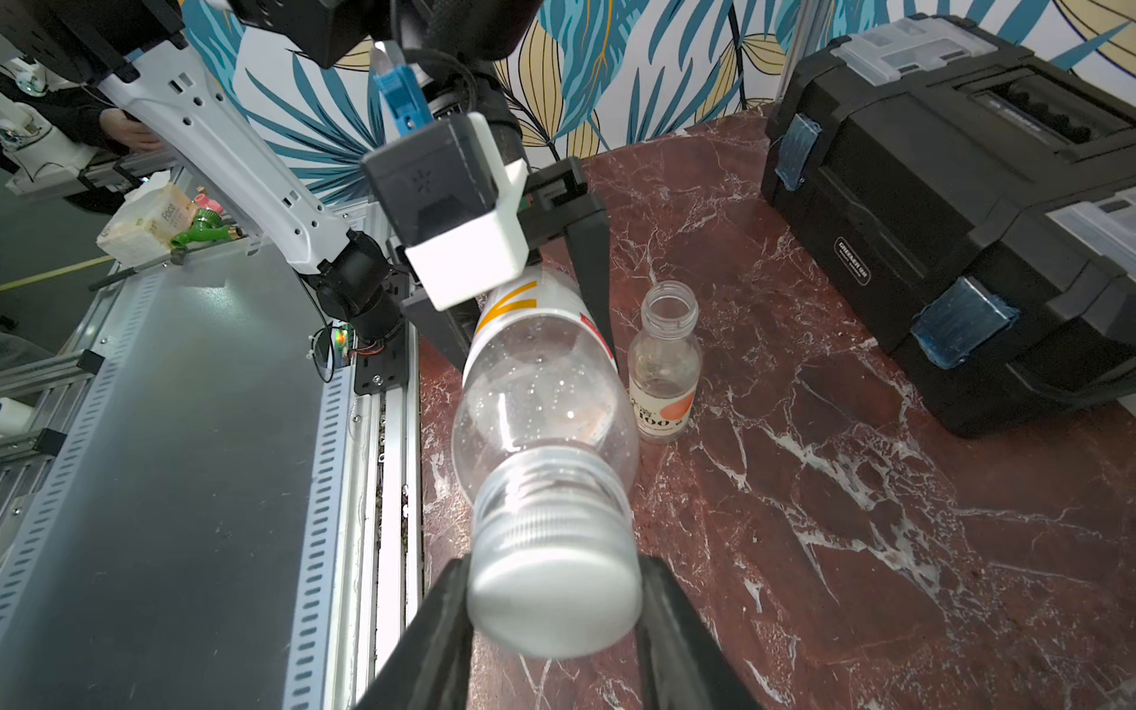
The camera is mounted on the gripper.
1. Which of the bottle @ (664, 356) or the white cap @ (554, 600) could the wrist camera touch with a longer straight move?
The bottle.
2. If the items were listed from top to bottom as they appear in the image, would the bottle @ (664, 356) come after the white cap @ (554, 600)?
No.
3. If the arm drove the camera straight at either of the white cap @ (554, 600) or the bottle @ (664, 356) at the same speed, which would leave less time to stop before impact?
The white cap.
